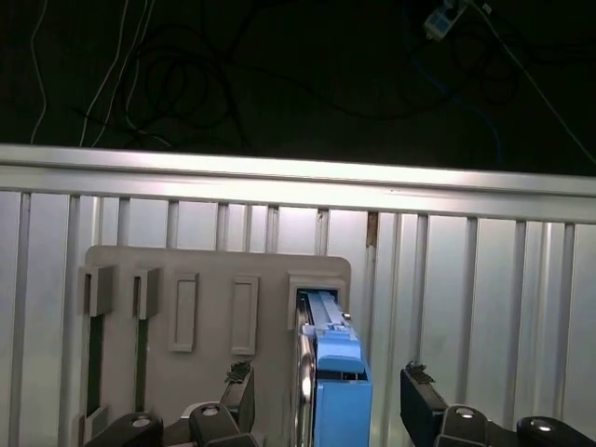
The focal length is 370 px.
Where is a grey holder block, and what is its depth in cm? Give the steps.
Location: (245, 300)
Opposite edges: (243, 354), (246, 275)
Size in the image = sqrt((246 - 243)^2 + (354 - 275)^2) = 79 px
Real size: about 5.9 cm
Distance from the camera = focal length * real size / size in the image = 370 * 5.9 / 79 = 27.6 cm
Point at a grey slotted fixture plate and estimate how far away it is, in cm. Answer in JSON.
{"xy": [214, 309], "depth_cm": 28.2}
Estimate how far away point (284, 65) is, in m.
1.109
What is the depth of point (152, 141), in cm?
112.6
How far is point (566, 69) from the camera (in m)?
1.116
